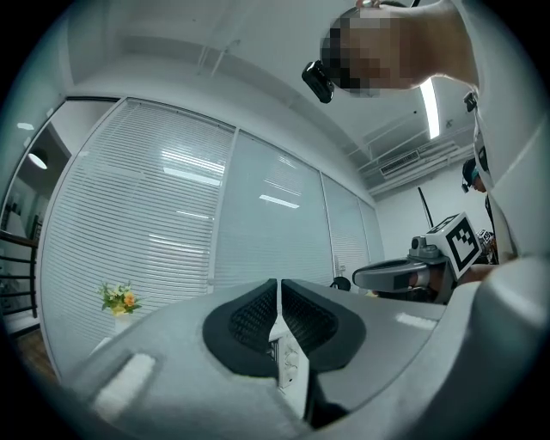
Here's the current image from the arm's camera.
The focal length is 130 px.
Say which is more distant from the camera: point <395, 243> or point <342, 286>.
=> Point <395, 243>
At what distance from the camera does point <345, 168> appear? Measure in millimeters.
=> About 2234 mm
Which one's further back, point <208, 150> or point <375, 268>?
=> Point <208, 150>
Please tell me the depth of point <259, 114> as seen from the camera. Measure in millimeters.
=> About 1263 mm
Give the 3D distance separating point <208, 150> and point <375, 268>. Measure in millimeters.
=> About 1077 mm
